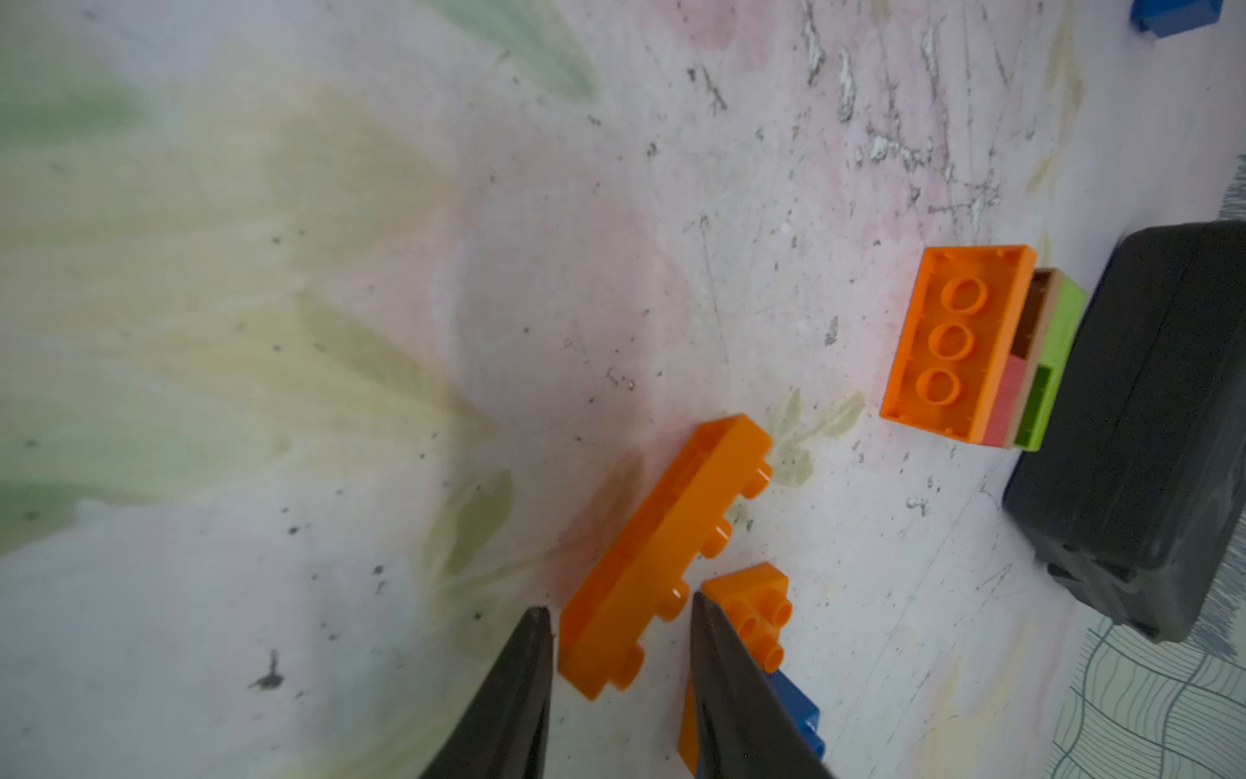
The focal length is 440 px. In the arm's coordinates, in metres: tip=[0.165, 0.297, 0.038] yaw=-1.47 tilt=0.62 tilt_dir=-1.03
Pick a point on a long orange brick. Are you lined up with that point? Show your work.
Long orange brick: pixel (665, 539)
Where the gripper would land, going straight down: (619, 630)
Error right in the image ≈ 0.010 m
Error up in the image ≈ 0.019 m
Image right, in the arm's axes = (cos(yaw), sin(yaw)) = (cos(-1.47), sin(-1.47)) = (0.101, -0.995)
Image up, in the arm's axes = (-sin(yaw), cos(yaw)) = (0.995, 0.101)
Move = error right · image right + error up · image up = 0.010 · (0.101, -0.995) + 0.019 · (0.995, 0.101) = (0.020, -0.008) m
Goal = tip + move = (0.165, 0.297) + (0.020, -0.008) = (0.185, 0.289) m
Length of the move = √(0.020² + (-0.008)²) = 0.022 m
Lined up (within 0.02 m)? 0.022 ≥ 0.02, so no
